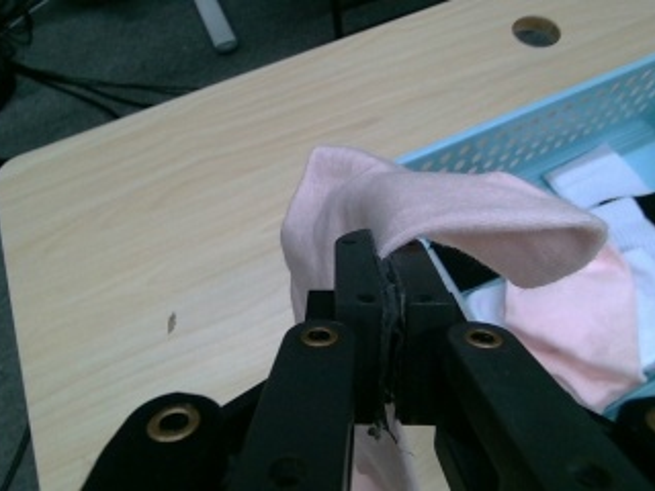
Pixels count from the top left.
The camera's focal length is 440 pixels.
What's the range from the camera to the spot at pixel 402,82?
(a) 28.8 cm
(b) 67.2 cm
(c) 18.8 cm
(d) 44.0 cm
d

Estimate the distance between the camera and the spot at pixel 369,250.
(a) 10.4 cm
(b) 27.1 cm
(c) 16.8 cm
(d) 6.5 cm
a

Calculate the distance from the spot at pixel 363,101 to the spot at pixel 617,346.
(a) 46.7 cm
(b) 18.9 cm
(c) 29.7 cm
(d) 73.4 cm
c

how about the spot at pixel 496,320, is it farther than 20 cm from the camera
(a) No
(b) Yes
b

I want the one farther from the camera, the spot at pixel 617,346 or the spot at pixel 363,101.
(a) the spot at pixel 617,346
(b) the spot at pixel 363,101
b

how far is the spot at pixel 172,187 from the spot at pixel 496,320 in real life
(a) 20.4 cm
(b) 40.9 cm
(c) 14.4 cm
(d) 28.9 cm
d

